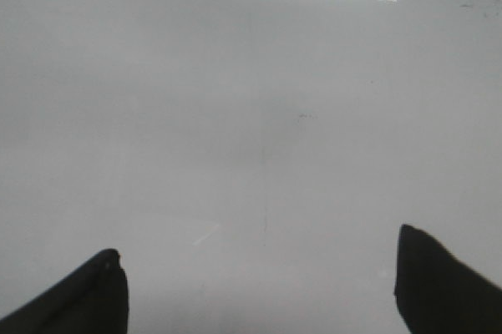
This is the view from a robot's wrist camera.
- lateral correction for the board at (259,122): Left by 0.002 m.
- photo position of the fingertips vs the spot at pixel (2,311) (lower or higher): Higher.
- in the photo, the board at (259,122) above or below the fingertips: Above.
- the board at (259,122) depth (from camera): 0.315 m.
